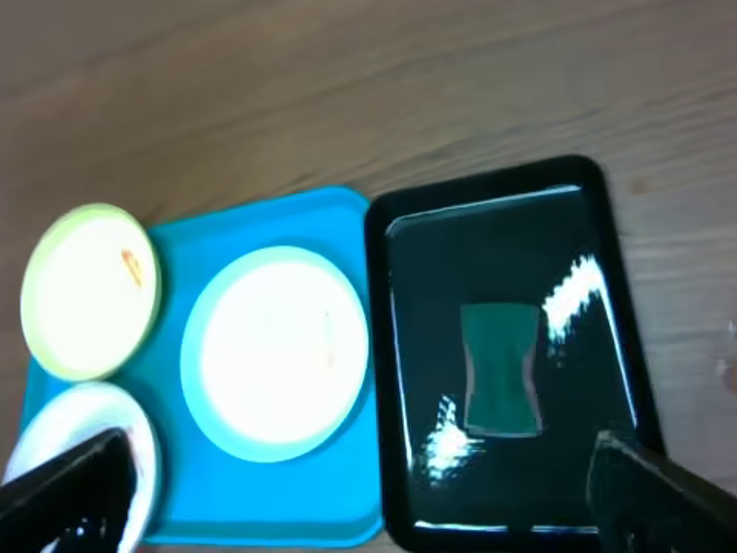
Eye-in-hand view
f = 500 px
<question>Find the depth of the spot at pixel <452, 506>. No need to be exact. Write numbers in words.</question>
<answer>thirty-seven centimetres</answer>
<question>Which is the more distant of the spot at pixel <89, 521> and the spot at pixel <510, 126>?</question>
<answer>the spot at pixel <510, 126></answer>
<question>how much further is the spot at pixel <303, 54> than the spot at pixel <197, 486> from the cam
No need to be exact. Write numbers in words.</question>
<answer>nine centimetres</answer>
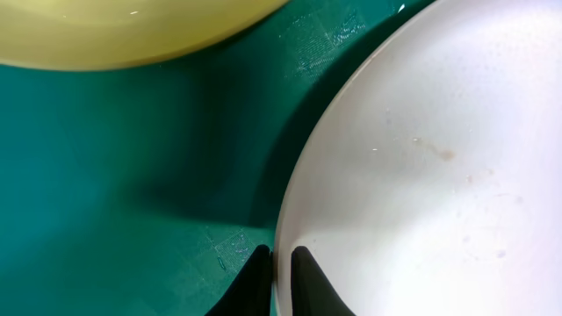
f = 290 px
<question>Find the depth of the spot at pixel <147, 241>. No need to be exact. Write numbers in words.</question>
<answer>eleven centimetres</answer>
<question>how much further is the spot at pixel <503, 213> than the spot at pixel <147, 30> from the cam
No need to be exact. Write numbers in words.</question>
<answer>three centimetres</answer>
